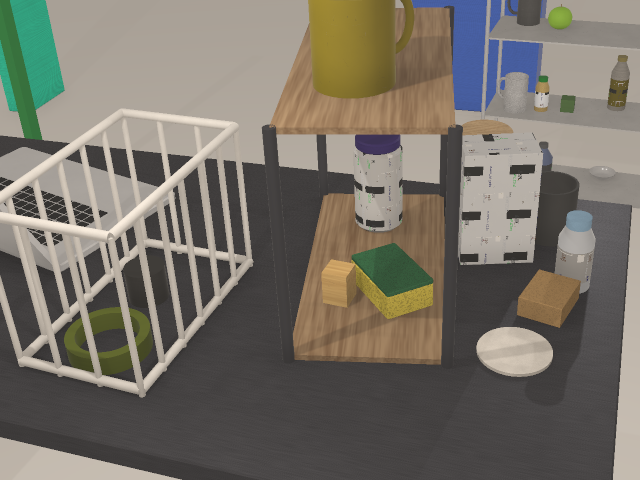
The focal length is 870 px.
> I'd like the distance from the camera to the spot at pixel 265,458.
34.2 inches
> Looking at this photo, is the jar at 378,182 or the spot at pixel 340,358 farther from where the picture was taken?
the jar at 378,182
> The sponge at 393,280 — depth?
41.1 inches
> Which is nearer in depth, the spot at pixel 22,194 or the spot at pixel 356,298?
the spot at pixel 356,298
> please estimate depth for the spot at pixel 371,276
41.5 inches
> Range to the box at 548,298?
40.6 inches
